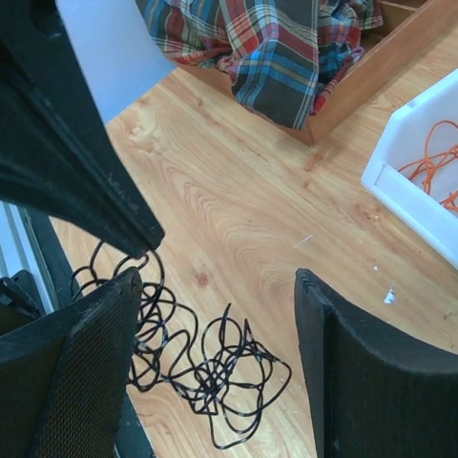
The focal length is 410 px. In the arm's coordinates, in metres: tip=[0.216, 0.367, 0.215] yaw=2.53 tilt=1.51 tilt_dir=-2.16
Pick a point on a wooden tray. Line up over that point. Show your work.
Wooden tray: at (397, 58)
Where the gripper would land: (324, 406)
Error right in the picture ≈ 0.129 m
Error up in the picture ≈ 0.333 m
Picture right, in the arm's axes = (cos(yaw), sin(yaw)) = (cos(2.53), sin(2.53)) = (-0.819, 0.574)
Picture up, in the arm's axes = (-sin(yaw), cos(yaw)) = (-0.574, -0.819)
Move = error right · picture right + error up · picture up = 0.129 · (-0.819, 0.574) + 0.333 · (-0.574, -0.819) = (-0.297, -0.199) m
Target = tip + move = (0.216, 0.367) + (-0.297, -0.199) = (-0.081, 0.168) m
Length of the move = √((-0.297)² + (-0.199)²) = 0.358 m
Lined up to begin with (within 0.02 m)? 0.358 ≥ 0.02, so no
